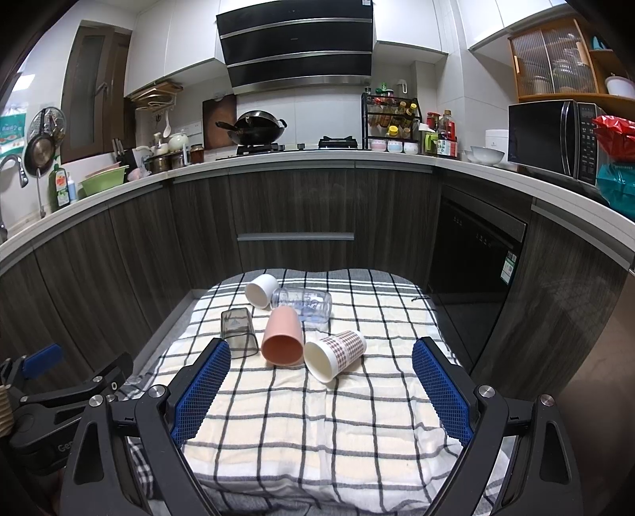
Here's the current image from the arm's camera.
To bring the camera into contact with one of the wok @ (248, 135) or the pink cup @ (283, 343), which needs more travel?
the wok
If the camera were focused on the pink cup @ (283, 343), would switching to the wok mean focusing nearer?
no
